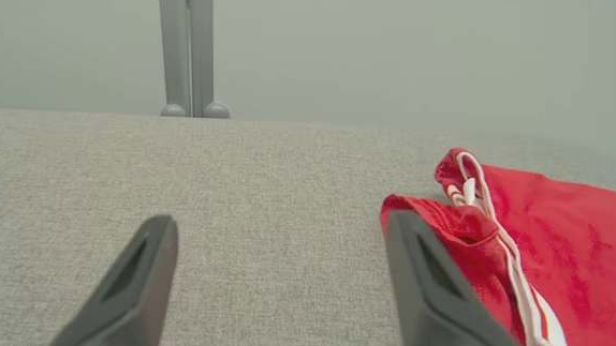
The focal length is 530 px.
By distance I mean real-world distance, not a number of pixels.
What distance is there between the spot at pixel x=406, y=144 and the spot at pixel x=207, y=282? 0.242 metres
Of the spot at pixel x=265, y=32 and the spot at pixel x=248, y=267, which is a longer way from the camera? the spot at pixel x=265, y=32
nearer the camera? the spot at pixel x=487, y=79 or the spot at pixel x=406, y=144 the spot at pixel x=406, y=144
